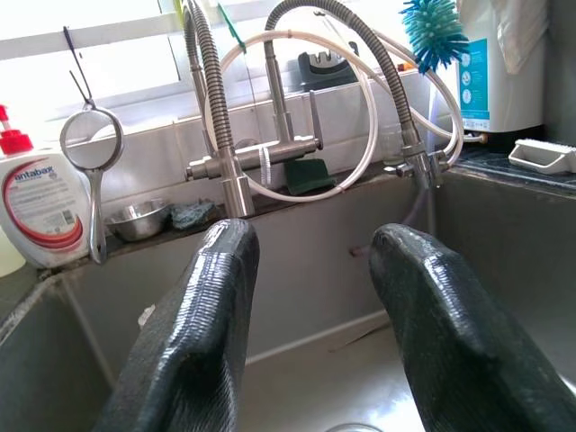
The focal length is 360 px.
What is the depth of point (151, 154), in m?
0.50
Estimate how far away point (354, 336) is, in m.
0.57
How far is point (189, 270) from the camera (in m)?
0.07
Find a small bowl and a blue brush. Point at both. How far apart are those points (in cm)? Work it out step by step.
Small bowl: at (137, 222), depth ≈ 45.8 cm
Blue brush: at (438, 42), depth ≈ 39.0 cm
Difference across the image ≈ 40.6 cm
Depth difference = 45.8 − 39.0 = 6.8 cm
Straight-line distance = √(difference across the image² + depth difference²) = √(40.6² + 6.8²) = 41.2 cm
